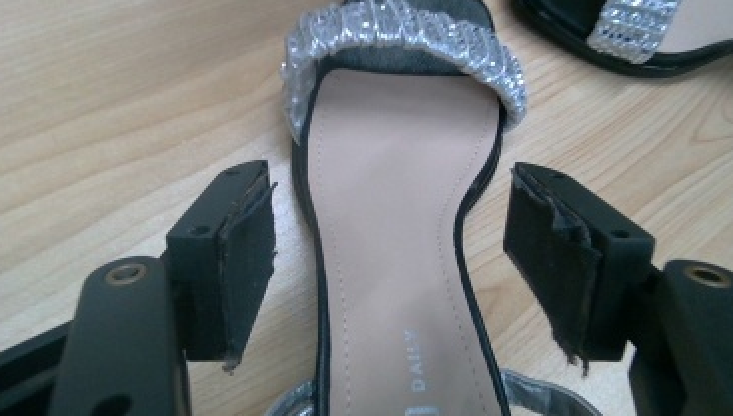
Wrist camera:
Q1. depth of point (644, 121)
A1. About 21.9cm from the camera.

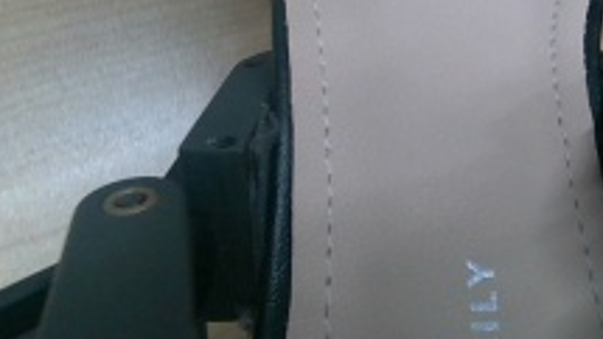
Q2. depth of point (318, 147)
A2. About 8.4cm from the camera.

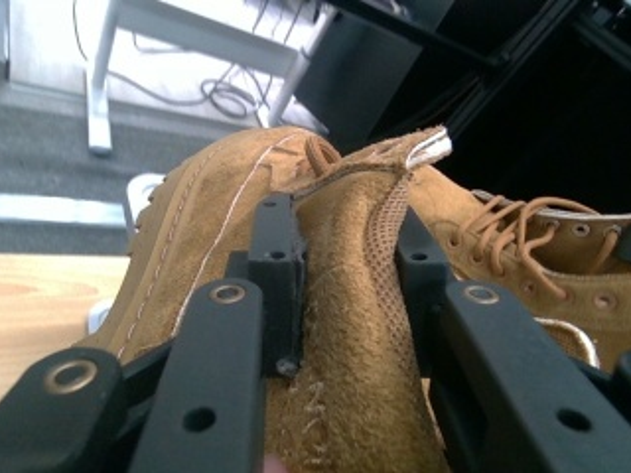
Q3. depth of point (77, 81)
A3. About 152.9cm from the camera.

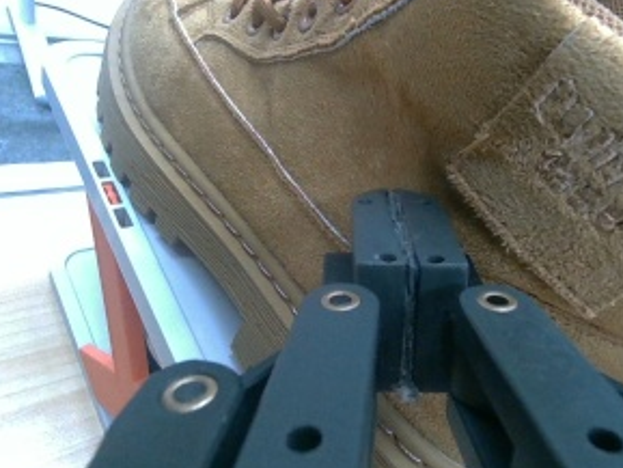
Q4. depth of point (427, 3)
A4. About 11.2cm from the camera.

